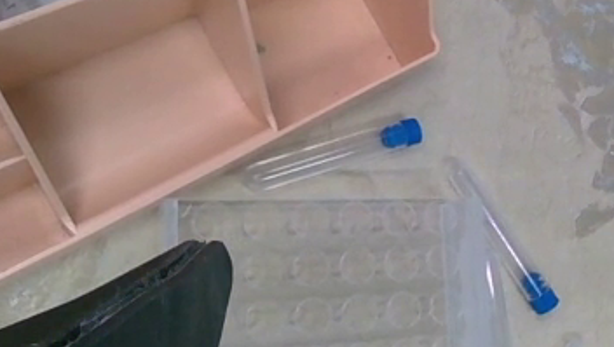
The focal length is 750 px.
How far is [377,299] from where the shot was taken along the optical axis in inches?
13.49

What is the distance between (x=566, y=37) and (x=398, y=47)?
0.349 ft

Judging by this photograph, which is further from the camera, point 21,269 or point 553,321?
point 553,321

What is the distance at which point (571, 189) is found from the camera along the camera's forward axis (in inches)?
14.81

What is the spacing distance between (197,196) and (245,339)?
0.205 feet

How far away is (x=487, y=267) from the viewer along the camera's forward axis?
0.36 m

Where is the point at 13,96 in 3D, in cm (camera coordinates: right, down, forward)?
(-10.3, -2.8, 29.7)

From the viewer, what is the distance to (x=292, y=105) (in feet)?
1.13

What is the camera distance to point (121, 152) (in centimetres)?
30.1

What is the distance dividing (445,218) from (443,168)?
2.5cm

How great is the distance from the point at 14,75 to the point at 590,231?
0.27m

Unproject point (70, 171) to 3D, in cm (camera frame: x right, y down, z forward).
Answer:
(-8.3, -0.1, 29.6)

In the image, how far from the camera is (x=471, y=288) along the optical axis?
0.35 metres

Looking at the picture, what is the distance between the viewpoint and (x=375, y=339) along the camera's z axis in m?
0.34

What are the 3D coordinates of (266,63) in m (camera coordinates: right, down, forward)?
(-0.017, -0.050, 0.346)

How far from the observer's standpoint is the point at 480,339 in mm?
351

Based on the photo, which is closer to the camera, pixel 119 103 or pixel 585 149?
pixel 119 103

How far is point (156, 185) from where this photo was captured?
290 millimetres

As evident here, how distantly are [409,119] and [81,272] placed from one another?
15.1 cm

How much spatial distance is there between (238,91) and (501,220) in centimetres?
14.4

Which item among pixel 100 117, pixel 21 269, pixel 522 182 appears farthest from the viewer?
pixel 522 182

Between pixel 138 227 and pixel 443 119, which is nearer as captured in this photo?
pixel 138 227

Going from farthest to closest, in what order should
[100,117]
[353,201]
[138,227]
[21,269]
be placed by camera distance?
[353,201] → [138,227] → [100,117] → [21,269]
